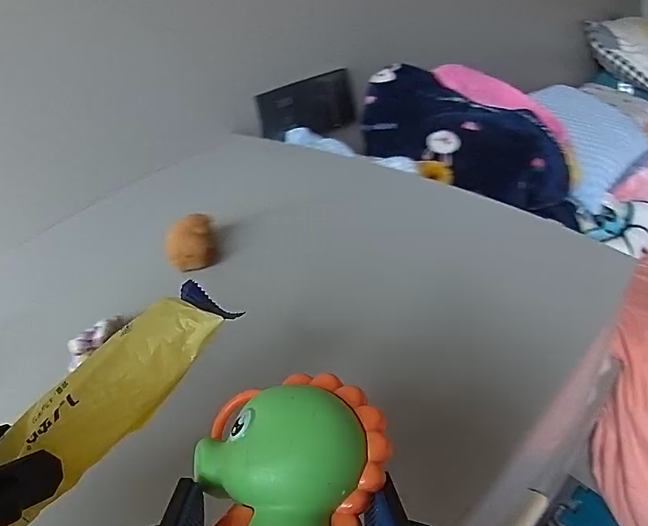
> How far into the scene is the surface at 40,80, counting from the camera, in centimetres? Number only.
42.5
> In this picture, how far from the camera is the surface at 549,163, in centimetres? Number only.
54.3
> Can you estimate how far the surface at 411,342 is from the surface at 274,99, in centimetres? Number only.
47.9
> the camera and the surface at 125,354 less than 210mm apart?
Yep.
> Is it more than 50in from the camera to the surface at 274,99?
Nope.
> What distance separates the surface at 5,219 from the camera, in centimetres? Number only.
44.2
